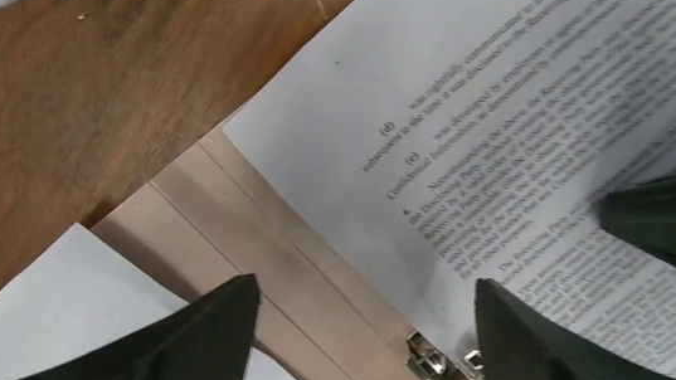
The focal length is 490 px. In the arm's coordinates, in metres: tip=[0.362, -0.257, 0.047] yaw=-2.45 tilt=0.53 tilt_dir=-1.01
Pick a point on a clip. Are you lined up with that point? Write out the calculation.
Clip: at (441, 369)
Where the gripper would land: (362, 253)
Offset right in the image ~ 0.030 m
Offset up in the image ~ -0.051 m
Image right, in the arm's axes = (cos(yaw), sin(yaw)) = (cos(-2.45), sin(-2.45)) = (-0.770, -0.638)
Image up, in the arm's axes = (-sin(yaw), cos(yaw)) = (0.638, -0.770)
Move = offset right * image right + offset up * image up = 0.030 * (-0.770, -0.638) + (-0.051) * (0.638, -0.770) = (-0.056, 0.020) m
New position = tip + move = (0.362, -0.257) + (-0.056, 0.020) = (0.306, -0.237) m
Length of the move = sqrt((-0.056)**2 + 0.020**2) = 0.059 m
Lined up (within 0.02 m)? 0.059 >= 0.02, so no
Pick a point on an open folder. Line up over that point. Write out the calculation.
Open folder: at (296, 278)
Where the gripper would land: (362, 253)
Offset right in the image ~ -0.023 m
Offset up in the image ~ -0.009 m
Image right, in the arm's axes = (cos(yaw), sin(yaw)) = (cos(-2.45), sin(-2.45)) = (-0.770, -0.638)
Image up, in the arm's axes = (-sin(yaw), cos(yaw)) = (0.638, -0.770)
Move = offset right * image right + offset up * image up = -0.023 * (-0.770, -0.638) + (-0.009) * (0.638, -0.770) = (0.012, 0.022) m
New position = tip + move = (0.362, -0.257) + (0.012, 0.022) = (0.374, -0.235) m
Length of the move = sqrt(0.012**2 + 0.022**2) = 0.025 m
Already lined up (within 0.02 m)? 0.025 >= 0.02, so no
